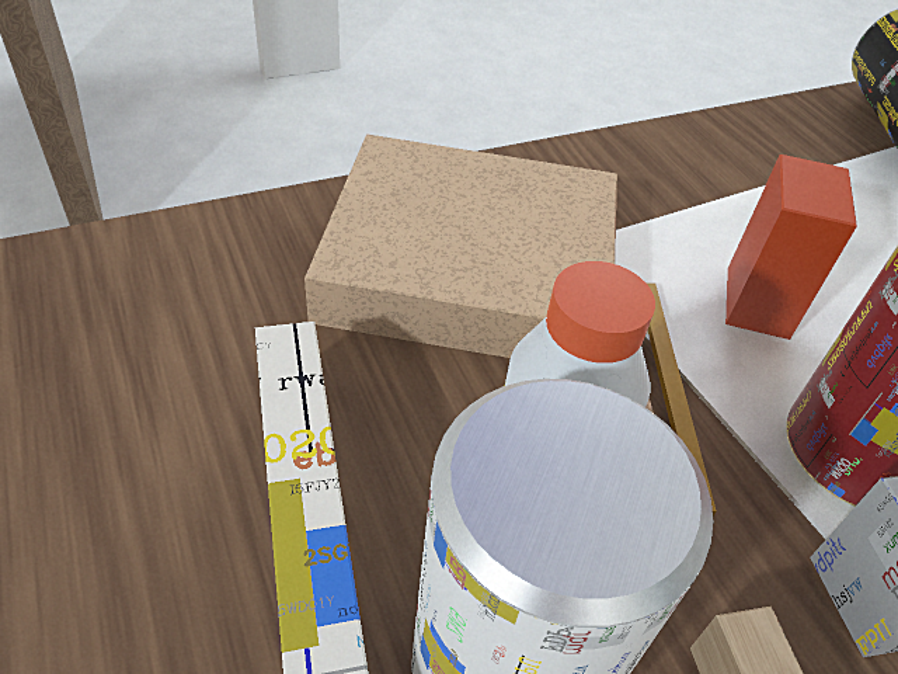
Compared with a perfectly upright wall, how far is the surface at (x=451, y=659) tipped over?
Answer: About 0°
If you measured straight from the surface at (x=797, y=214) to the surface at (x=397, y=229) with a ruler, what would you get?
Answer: About 7.1 in
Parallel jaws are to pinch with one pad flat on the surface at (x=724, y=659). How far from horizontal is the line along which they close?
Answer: About 0°
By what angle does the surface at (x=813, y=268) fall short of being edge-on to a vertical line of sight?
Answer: About 0°
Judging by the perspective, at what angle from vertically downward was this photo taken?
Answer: About 43°
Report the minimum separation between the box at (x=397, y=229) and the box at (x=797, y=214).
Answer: About 2.4 in
